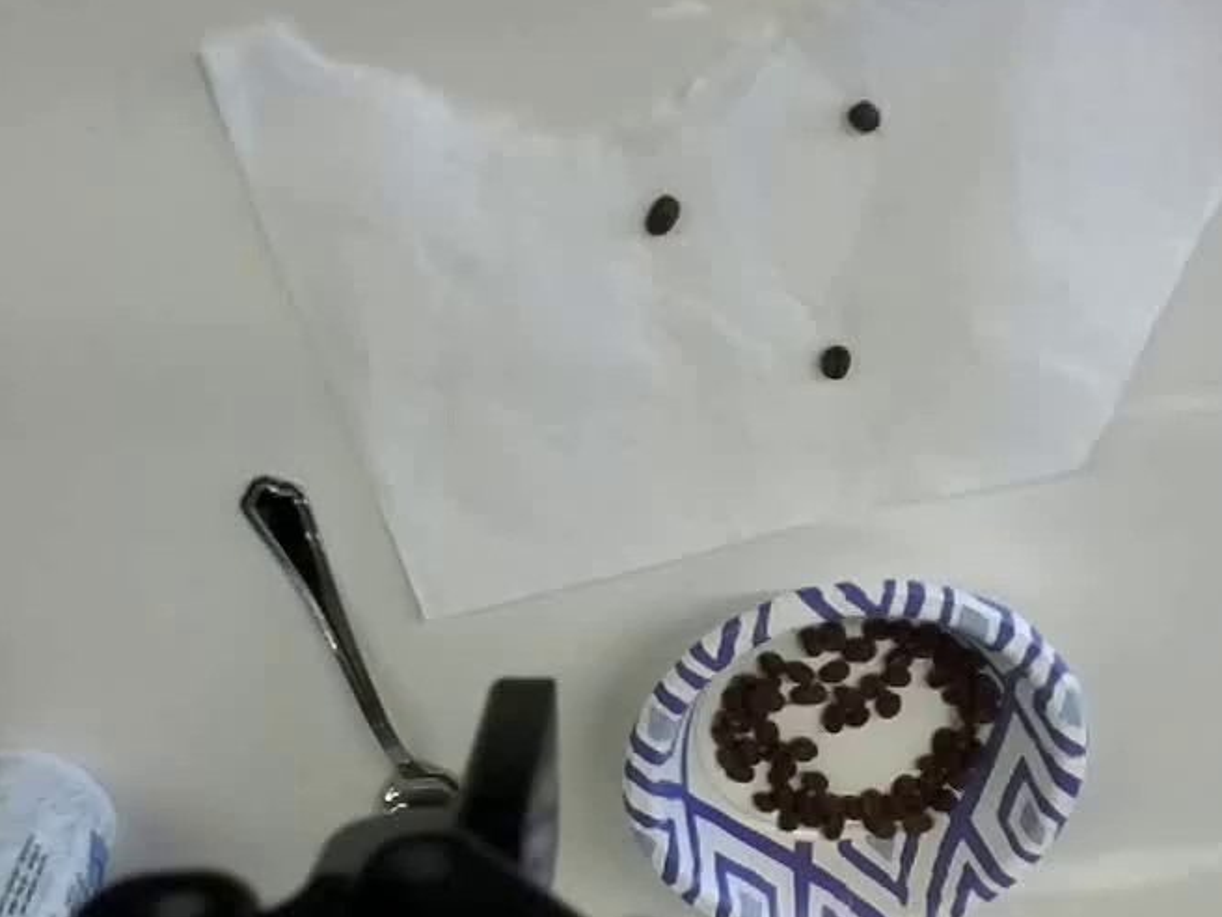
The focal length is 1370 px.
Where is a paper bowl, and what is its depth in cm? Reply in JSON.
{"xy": [788, 884], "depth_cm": 47.8}
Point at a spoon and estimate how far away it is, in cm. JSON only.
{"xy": [274, 507], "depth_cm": 41.6}
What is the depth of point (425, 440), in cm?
40.7
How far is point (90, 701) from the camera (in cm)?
45.0
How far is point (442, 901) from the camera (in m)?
0.11
